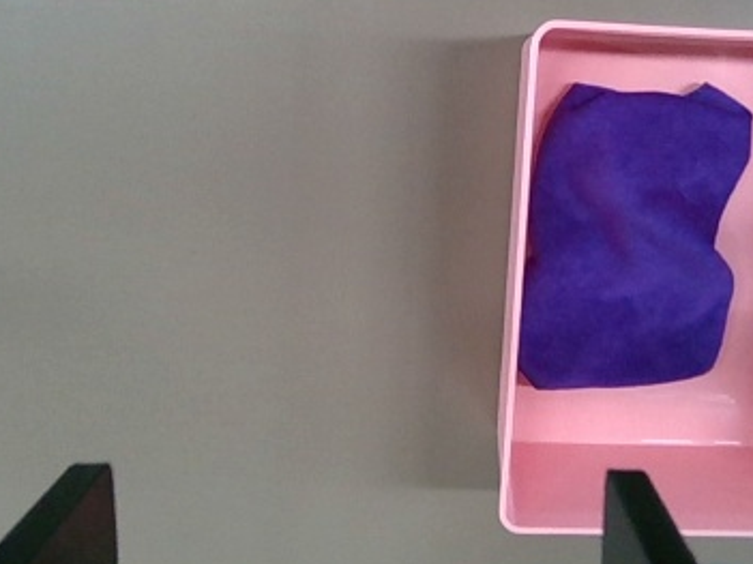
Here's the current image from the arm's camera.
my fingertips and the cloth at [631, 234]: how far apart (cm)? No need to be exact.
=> approx. 43 cm
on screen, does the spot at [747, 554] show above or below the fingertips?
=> below
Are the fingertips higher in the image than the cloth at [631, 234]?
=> no
